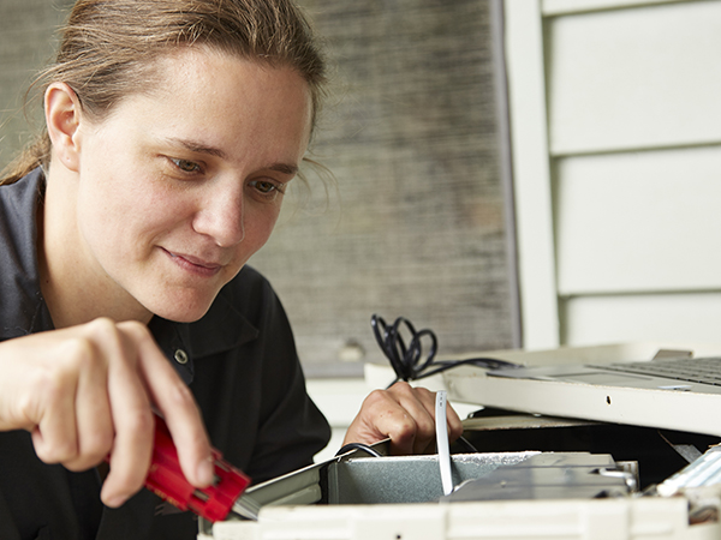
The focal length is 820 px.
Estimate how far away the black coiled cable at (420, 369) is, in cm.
95.7
